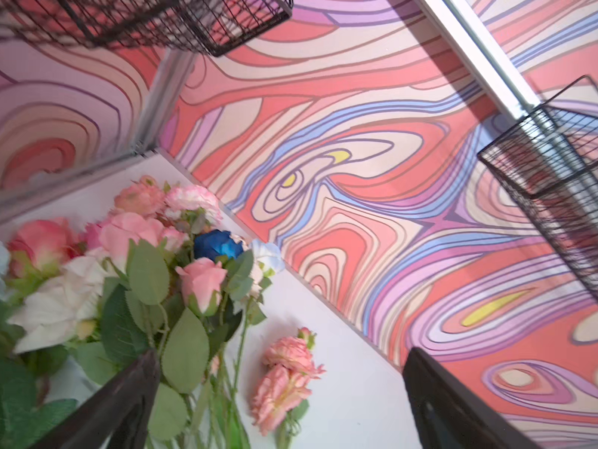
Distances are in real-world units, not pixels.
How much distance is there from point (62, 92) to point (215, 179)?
0.888ft

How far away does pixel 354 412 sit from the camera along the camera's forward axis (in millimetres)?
456

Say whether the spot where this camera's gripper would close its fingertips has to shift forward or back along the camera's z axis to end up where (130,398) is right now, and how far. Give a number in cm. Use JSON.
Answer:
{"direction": "back", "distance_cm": 1.7}

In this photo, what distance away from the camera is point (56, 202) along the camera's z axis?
0.990 ft

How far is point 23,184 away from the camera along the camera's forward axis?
0.32 metres

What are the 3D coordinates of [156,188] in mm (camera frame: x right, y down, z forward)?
(-196, -46, 330)

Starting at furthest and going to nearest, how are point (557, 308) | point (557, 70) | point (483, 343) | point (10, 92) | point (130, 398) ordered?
point (483, 343) → point (557, 308) → point (557, 70) → point (10, 92) → point (130, 398)

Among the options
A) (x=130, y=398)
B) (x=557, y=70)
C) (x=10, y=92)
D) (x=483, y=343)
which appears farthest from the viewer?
(x=483, y=343)

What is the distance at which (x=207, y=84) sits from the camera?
0.44 metres

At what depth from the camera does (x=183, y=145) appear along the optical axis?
1.648ft

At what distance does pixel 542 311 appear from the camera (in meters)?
0.54

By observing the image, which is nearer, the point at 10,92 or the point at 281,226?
the point at 10,92

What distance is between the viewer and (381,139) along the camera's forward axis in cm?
44.4

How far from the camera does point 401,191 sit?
480 mm

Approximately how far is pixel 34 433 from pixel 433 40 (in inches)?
23.01

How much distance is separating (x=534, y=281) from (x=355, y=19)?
549 millimetres

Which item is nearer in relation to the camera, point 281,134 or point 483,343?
point 281,134

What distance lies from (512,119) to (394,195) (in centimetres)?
18.7

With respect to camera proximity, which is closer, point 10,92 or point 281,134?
point 10,92

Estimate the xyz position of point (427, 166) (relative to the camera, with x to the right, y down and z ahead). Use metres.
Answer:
(0.222, -0.095, 0.453)

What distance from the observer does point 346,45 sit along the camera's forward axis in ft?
1.28

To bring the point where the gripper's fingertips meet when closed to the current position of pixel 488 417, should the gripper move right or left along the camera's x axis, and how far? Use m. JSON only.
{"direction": "right", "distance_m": 0.053}

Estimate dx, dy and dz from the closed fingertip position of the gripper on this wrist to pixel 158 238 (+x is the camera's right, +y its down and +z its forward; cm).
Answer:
(-13.3, -3.6, 14.7)

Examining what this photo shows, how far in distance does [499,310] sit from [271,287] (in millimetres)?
476

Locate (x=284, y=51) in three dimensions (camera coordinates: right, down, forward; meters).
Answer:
(-0.024, -0.263, 0.404)

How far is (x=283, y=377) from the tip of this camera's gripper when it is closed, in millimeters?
255

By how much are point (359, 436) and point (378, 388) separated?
12.3cm
